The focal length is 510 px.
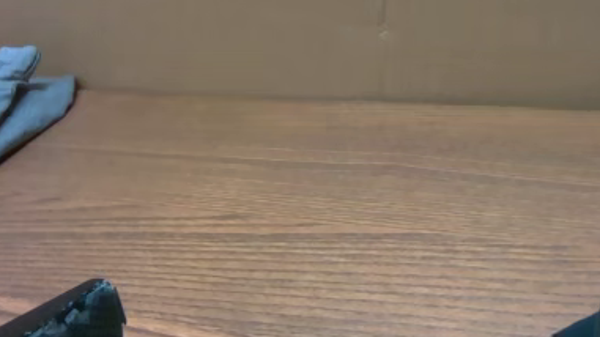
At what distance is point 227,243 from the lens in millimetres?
427

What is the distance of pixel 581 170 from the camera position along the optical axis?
1.490 feet

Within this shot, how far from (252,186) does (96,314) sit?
40.6 centimetres

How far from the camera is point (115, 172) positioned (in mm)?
550

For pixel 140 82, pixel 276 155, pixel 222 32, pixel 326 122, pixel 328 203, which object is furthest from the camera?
pixel 140 82

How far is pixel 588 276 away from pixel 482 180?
5.43 inches

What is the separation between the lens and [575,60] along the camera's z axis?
0.537 meters

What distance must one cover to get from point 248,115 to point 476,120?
0.276 metres

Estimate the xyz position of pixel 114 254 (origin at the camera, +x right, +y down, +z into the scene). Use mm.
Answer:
(-146, 67, 432)

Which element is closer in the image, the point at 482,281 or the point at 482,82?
the point at 482,281

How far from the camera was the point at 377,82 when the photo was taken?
629 millimetres

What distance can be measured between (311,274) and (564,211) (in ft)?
0.710

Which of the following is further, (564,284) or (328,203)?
(328,203)

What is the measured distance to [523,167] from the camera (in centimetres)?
47.1

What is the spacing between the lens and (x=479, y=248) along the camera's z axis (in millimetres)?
384

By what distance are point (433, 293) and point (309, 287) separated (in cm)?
8.7

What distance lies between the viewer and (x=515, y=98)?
58.5cm

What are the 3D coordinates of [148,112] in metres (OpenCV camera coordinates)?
(-0.193, -0.074, 0.681)

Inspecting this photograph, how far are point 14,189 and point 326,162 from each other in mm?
308

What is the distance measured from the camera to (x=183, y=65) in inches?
27.62

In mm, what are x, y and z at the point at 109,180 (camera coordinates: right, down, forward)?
(-189, 10, 538)

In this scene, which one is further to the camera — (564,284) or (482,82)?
(482,82)

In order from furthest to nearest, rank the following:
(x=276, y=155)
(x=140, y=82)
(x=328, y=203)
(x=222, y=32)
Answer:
(x=140, y=82) > (x=222, y=32) > (x=276, y=155) > (x=328, y=203)
